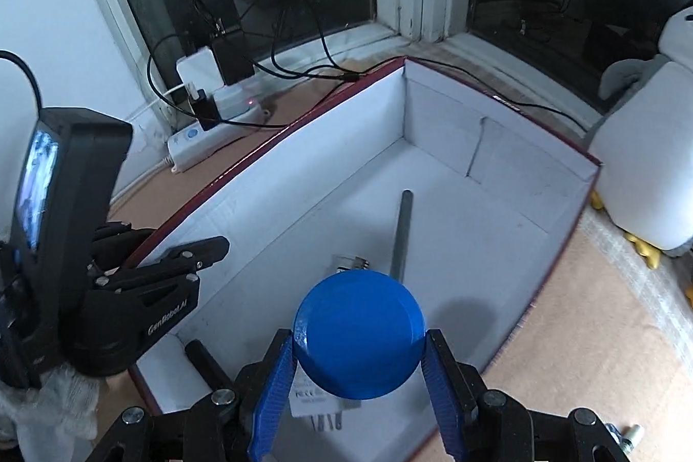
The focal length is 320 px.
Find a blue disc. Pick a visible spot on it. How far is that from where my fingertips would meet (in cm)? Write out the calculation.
Where the fingertips would meet: pixel (360, 341), depth: about 12.9 cm
Blue disc: pixel (360, 325), depth: about 11.2 cm
Ahead = object depth - fingertip depth = 11.2 - 12.9 = -1.7 cm
Right of the fingertips: about 0.0 cm
Down from the fingertips: about -1.1 cm
Total distance = sqrt(ahead^2 + right^2 + down^2) = sqrt((-1.7)^2 + 0.0^2 + (-1.1)^2) = 2.0 cm
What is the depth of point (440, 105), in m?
0.25
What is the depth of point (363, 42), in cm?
42.3
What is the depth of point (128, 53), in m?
0.22
